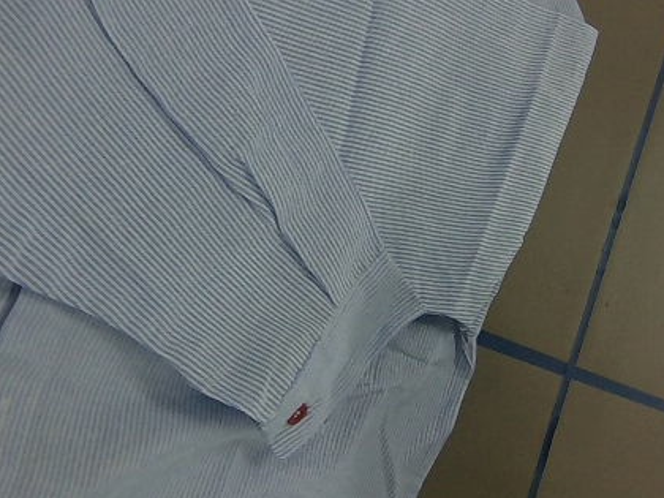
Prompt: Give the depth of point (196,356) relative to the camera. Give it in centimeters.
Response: About 32.8 cm

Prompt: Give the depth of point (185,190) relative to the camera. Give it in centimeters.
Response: About 32.1 cm

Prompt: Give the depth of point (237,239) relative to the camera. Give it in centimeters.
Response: About 34.4 cm

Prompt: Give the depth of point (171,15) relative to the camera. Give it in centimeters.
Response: About 30.5 cm

